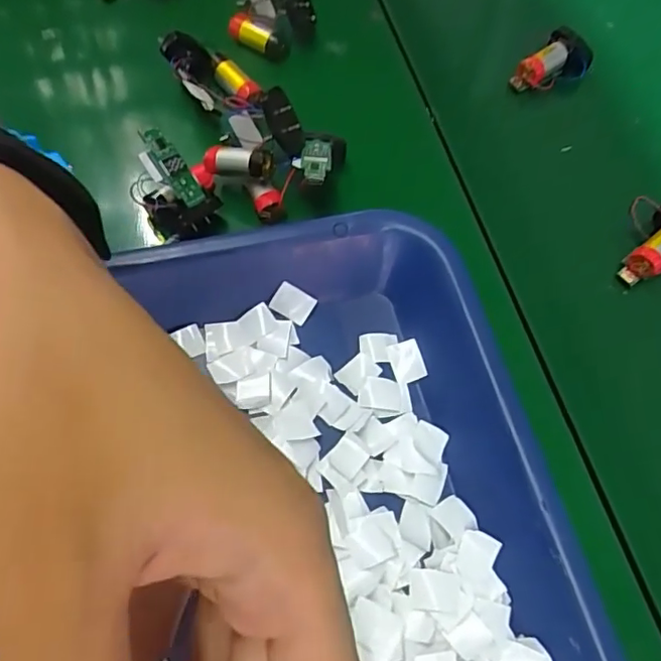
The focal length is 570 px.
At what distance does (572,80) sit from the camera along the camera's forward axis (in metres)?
0.370

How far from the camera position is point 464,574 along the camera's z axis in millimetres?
230

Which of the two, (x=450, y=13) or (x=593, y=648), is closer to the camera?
(x=593, y=648)

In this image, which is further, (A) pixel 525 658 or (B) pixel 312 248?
(B) pixel 312 248

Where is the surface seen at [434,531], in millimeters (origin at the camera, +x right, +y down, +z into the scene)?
(45, 86, 243)

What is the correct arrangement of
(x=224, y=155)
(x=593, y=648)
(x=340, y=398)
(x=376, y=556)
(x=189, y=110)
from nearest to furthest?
(x=593, y=648), (x=376, y=556), (x=340, y=398), (x=224, y=155), (x=189, y=110)

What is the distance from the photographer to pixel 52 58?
44.0 centimetres

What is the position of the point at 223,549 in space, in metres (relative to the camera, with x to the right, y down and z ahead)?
(-0.020, 0.041, 0.105)

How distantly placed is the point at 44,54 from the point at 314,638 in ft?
1.570

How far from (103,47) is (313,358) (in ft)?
1.037

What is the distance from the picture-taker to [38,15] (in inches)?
15.75

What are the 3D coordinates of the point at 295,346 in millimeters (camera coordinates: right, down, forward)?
(-17, 8, 274)

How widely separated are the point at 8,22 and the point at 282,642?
47.7 cm

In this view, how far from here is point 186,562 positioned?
0.107 metres

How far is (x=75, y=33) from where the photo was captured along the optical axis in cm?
41.2

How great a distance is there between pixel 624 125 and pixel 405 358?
226 mm

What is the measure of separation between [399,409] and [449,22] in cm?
39.7

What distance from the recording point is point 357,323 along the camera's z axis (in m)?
0.282

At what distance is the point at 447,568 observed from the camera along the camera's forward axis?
9.11 inches

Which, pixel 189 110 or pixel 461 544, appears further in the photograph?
pixel 189 110

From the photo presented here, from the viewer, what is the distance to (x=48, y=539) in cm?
9.5

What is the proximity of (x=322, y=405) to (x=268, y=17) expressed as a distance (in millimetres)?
266

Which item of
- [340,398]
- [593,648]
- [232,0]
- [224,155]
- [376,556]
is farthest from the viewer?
[232,0]
